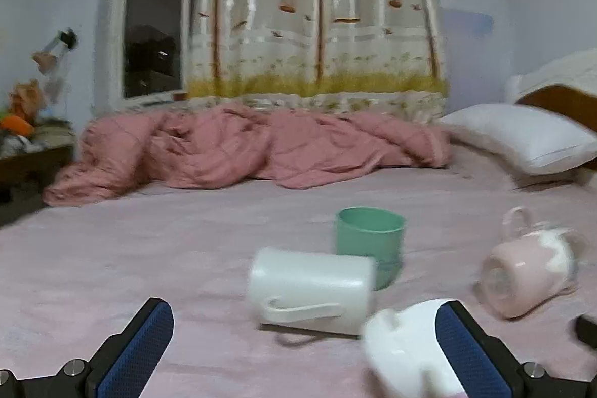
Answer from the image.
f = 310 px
Prompt: Were the photo reflected across its vertical midline, where would the pink mug end up, left or right?
Response: left

Prompt: If the pink mug rolls and bumps the green cup at (374,239), does the green cup at (374,239) get pushed right or left as the camera sees it?
Response: left

